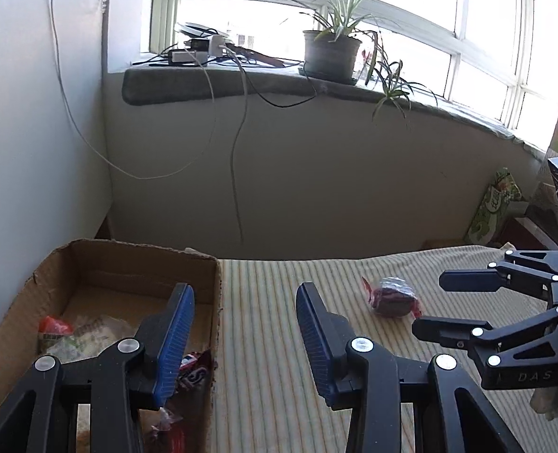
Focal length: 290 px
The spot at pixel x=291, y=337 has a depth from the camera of 27 cm.
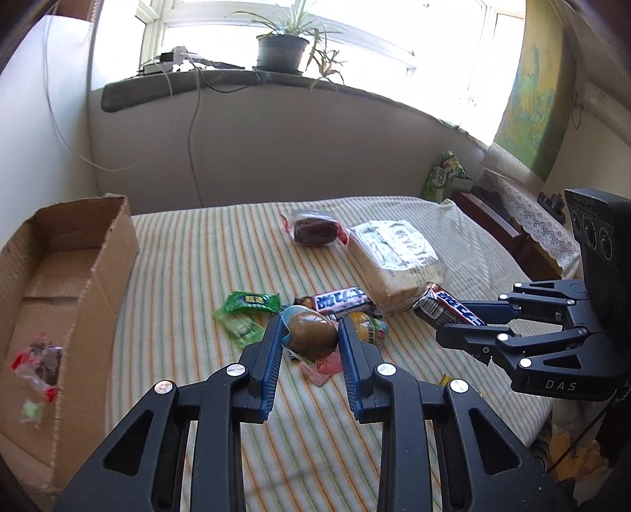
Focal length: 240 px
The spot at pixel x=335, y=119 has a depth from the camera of 59 cm.
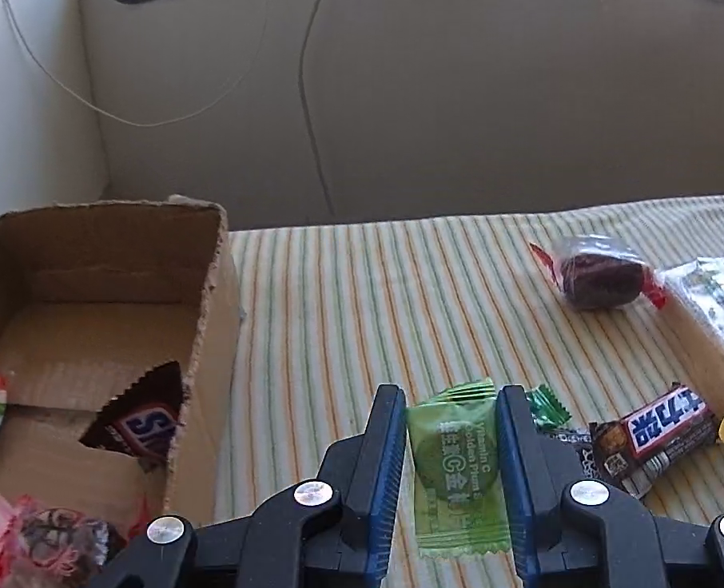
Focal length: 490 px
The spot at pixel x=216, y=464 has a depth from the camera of 19 cm.
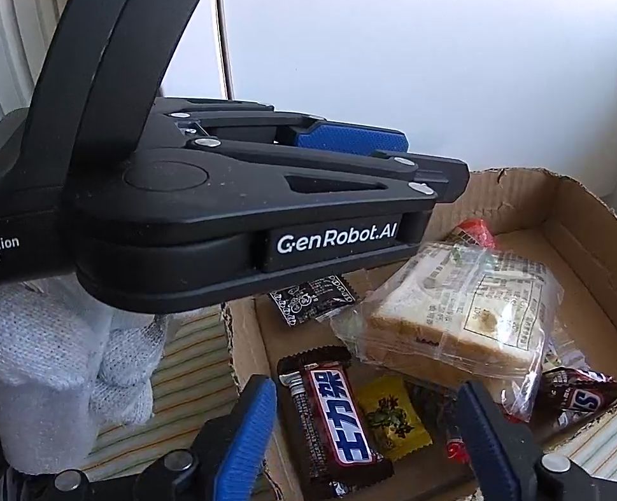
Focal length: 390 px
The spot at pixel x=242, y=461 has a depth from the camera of 8 cm.
